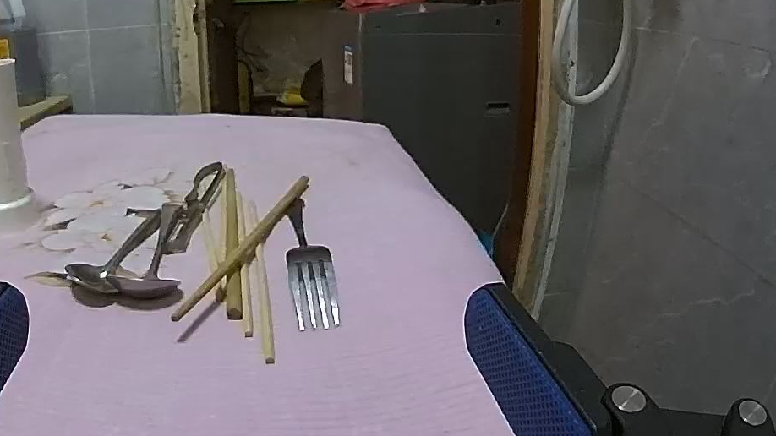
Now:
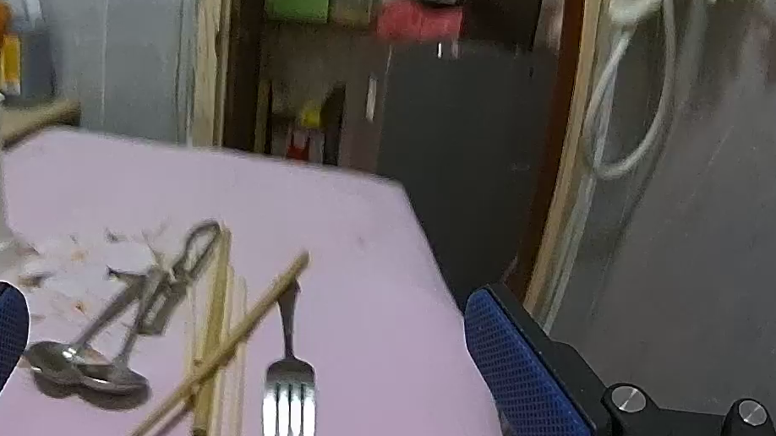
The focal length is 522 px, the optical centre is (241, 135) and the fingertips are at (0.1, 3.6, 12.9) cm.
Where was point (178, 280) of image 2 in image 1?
[193, 209]
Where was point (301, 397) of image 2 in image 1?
[322, 272]
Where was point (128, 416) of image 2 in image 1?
[166, 311]
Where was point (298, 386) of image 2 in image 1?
[318, 263]
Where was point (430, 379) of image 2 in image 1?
[435, 255]
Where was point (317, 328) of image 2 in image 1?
[325, 227]
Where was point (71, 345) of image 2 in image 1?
[103, 266]
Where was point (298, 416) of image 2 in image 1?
[321, 289]
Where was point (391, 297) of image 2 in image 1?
[388, 199]
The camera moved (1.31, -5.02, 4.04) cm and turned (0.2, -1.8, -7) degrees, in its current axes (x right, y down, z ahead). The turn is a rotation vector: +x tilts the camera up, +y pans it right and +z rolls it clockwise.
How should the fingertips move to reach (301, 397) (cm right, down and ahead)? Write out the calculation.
Match in image 1: (322, 272)
Lens distortion: too large to triangulate
Depth by eye: about 24.1 cm
Right of the camera: about 3.0 cm
Down from the camera: about 13.4 cm
Offset = (right, down, depth) - fingertips = (3.0, 13.4, 24.1) - (0.1, 3.6, 12.9) = (2.9, 9.8, 11.2) cm
Would the fingertips close on that exact spot? no
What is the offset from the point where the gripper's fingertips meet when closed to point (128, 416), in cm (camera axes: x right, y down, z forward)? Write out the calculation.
Match in image 1: (166, 311)
Lens distortion: too large to triangulate
Depth by eye: about 23.0 cm
Right of the camera: about -5.7 cm
Down from the camera: about 14.1 cm
Offset = (right, down, depth) - fingertips = (-5.7, 14.1, 23.0) - (0.1, 3.6, 12.9) = (-5.8, 10.5, 10.1) cm
Would the fingertips close on that exact spot? no
